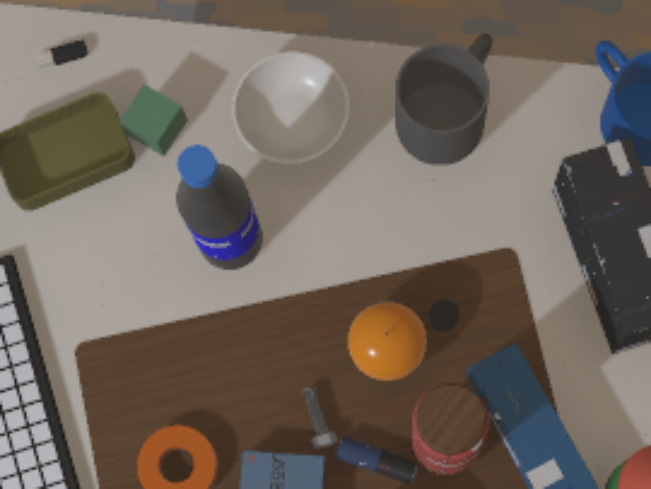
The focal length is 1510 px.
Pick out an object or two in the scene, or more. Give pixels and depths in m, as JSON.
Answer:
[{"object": "mug", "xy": [649, 102], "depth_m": 1.401}, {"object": "tray", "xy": [63, 152], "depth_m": 1.420}, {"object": "bowl", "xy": [290, 107], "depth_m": 1.418}, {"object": "bottle", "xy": [218, 210], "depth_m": 1.231}]

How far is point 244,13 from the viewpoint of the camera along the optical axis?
2.245m

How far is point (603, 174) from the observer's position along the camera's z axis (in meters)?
1.289

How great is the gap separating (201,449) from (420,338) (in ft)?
0.712

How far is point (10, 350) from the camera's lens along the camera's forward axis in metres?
1.361

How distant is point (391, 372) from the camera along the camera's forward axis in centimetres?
130.6

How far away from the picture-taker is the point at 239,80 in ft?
4.586

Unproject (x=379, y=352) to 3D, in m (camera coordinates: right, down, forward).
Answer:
(0.047, 0.094, 1.297)

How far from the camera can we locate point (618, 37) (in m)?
2.204

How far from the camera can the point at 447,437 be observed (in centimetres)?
119.1

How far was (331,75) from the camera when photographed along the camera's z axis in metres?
1.401

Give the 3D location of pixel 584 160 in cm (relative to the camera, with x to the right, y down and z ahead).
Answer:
(22.2, -7.2, 129.3)
